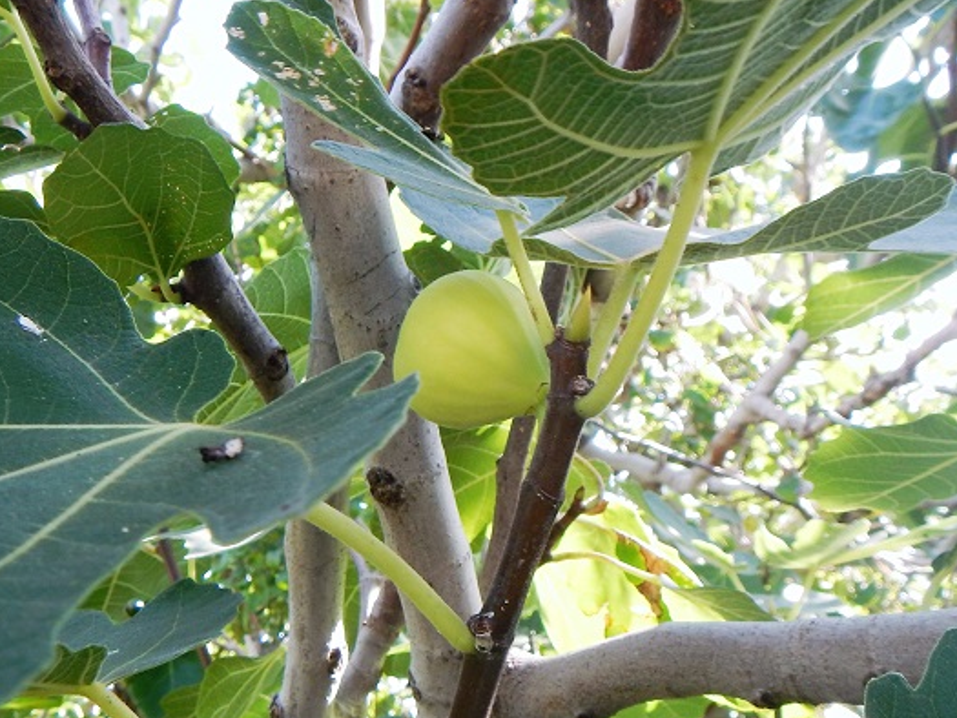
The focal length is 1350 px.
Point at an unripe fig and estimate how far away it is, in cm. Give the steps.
Position in the image: (473, 352)
Endpoints: (438, 277), (504, 420)
Size in pixels = √((504 - 438)² + (420 - 277)²) = 157 px
True size ≈ 3.7 cm
Distance from the camera = focal length × true size / size in pixels = 1350 × 3.7 / 157 = 31.8 cm
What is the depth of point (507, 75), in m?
0.278
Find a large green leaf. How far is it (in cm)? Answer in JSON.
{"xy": [797, 230], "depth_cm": 32.8}
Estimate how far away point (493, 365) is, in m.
0.321
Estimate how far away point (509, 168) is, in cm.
29.9
